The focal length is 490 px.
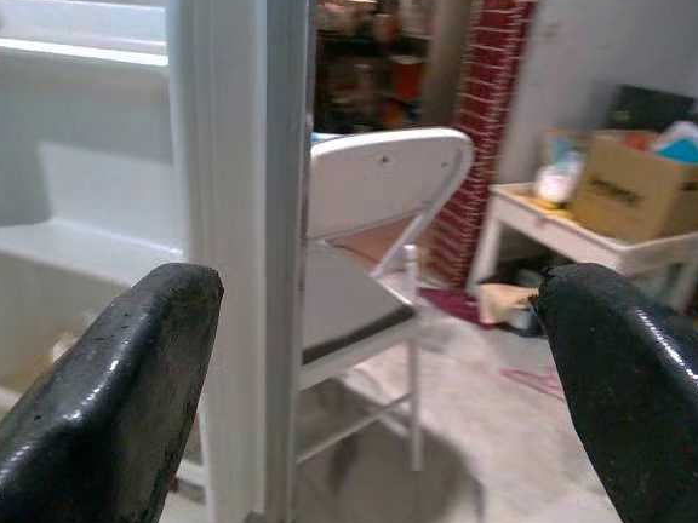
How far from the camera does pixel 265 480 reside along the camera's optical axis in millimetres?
573

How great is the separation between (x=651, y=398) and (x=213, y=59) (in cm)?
33.1

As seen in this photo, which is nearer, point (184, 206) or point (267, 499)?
point (184, 206)

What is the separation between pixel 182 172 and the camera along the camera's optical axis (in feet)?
1.148

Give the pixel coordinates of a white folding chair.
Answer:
(375, 235)

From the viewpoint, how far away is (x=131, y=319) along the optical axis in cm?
7.0

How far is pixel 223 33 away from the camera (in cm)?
32.4

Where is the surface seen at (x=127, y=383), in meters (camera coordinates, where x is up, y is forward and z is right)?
(-0.015, 0.061, -0.028)

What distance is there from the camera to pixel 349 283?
2.928ft

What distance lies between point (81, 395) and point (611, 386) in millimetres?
75

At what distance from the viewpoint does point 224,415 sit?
1.579ft

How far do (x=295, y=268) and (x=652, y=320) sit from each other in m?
0.405

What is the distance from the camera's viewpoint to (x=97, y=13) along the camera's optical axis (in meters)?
0.357

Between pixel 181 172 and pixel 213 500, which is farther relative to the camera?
pixel 213 500

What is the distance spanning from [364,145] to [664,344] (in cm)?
56.2

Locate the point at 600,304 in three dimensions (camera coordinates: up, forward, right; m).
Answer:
(-0.007, 0.080, 0.041)

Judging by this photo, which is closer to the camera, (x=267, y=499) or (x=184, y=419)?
(x=184, y=419)

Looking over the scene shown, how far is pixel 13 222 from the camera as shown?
1.778ft
